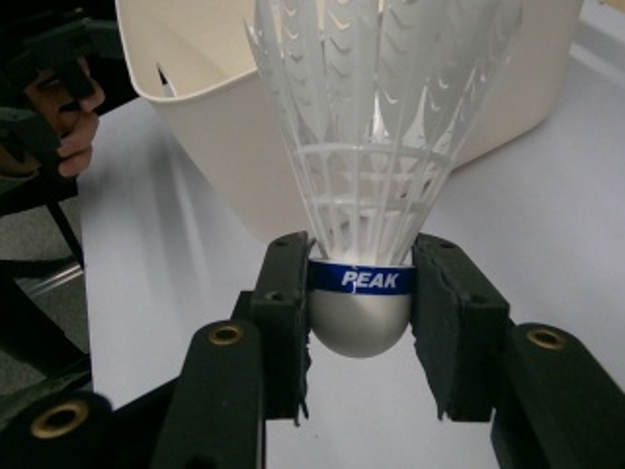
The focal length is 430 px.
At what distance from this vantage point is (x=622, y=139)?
28.1cm

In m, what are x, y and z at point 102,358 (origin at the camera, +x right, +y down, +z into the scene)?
(-0.150, 0.089, 0.304)

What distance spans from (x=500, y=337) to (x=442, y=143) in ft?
0.11

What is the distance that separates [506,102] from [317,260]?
0.763 feet

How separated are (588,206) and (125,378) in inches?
12.73

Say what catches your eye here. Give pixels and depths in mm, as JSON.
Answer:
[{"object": "shuttlecock", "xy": [364, 147], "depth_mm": 70}]

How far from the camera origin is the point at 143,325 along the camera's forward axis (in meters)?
0.31

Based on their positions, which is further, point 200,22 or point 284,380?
point 200,22

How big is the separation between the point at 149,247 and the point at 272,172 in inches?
6.59

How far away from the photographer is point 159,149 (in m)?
0.42

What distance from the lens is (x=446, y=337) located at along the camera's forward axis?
0.07 metres

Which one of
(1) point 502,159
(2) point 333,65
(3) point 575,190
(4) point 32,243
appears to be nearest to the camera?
(2) point 333,65

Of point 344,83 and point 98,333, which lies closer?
point 344,83

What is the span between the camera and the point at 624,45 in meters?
0.32

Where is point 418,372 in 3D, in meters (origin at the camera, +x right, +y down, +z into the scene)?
(0.060, 0.077, 0.238)

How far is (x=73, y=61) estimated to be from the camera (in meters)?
0.31

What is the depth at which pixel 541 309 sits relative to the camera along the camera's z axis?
0.24 metres

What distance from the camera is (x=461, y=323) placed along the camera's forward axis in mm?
70
